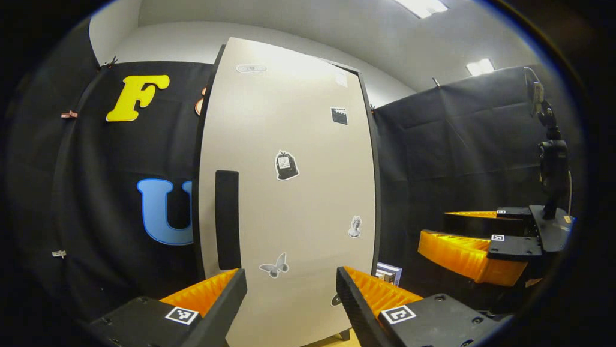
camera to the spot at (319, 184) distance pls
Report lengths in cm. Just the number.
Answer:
32.0
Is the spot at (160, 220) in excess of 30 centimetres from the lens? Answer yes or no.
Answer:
Yes.
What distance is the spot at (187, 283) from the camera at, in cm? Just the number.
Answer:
54.0
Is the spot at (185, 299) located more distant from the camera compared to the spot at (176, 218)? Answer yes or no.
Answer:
No.
